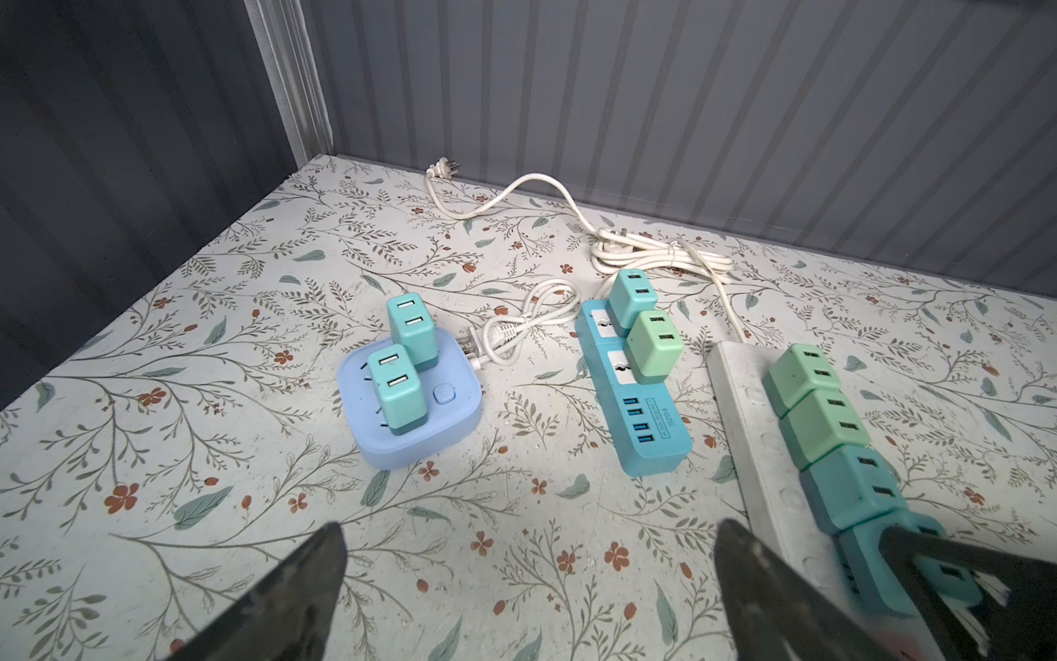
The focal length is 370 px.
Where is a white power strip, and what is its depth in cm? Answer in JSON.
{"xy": [739, 363], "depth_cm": 34.5}
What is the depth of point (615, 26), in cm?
44.4
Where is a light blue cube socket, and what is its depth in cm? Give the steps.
Pixel: (413, 326)
Endpoints: (392, 337), (435, 326)
Apparent span = √((435 - 392)² + (337 - 326)²) = 44 px
True span ≈ 3.1 cm
Depth = focal length · true span / apparent span = 370 · 3.1 / 44 = 26.1 cm
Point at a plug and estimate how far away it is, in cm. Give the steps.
Pixel: (398, 386)
Endpoints: (383, 348), (413, 428)
Apparent span = √((413 - 383)² + (428 - 348)²) = 85 px
True span ≈ 5.5 cm
Depth = focal length · true span / apparent span = 370 · 5.5 / 85 = 23.9 cm
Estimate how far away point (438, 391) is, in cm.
28.6
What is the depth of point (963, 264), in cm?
56.7
